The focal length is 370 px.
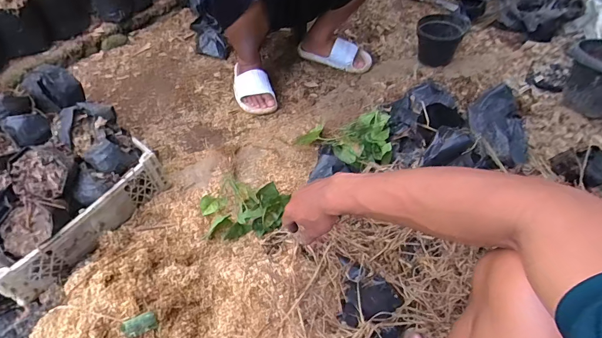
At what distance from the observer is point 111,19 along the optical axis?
4.590 ft

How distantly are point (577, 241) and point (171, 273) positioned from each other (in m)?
0.677

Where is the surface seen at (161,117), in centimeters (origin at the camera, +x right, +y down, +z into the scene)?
(-45.2, -16.7, 119.3)

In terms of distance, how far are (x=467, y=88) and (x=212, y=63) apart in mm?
907

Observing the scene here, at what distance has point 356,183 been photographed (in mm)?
460

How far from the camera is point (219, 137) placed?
1.112 metres

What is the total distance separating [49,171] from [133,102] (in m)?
0.539

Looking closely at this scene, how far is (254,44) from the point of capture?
1065 mm

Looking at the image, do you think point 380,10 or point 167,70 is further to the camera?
point 380,10

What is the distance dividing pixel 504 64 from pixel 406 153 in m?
0.790

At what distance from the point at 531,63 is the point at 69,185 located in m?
1.598

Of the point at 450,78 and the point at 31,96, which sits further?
the point at 450,78

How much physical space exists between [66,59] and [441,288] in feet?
4.679

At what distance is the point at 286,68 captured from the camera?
1.374 metres

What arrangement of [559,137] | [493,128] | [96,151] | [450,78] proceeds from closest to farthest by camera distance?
[96,151]
[493,128]
[559,137]
[450,78]

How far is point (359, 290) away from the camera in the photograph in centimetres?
67.2

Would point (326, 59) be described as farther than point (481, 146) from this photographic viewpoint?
Yes

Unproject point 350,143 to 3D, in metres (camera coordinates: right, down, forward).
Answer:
(0.129, -0.066, 0.941)

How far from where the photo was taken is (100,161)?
822 mm

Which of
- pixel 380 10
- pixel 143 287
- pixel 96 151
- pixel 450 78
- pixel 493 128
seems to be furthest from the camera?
pixel 380 10

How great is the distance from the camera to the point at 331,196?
48.8 cm

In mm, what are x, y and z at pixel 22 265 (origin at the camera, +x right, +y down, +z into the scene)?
(-533, 185, 706)

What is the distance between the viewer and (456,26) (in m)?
1.404
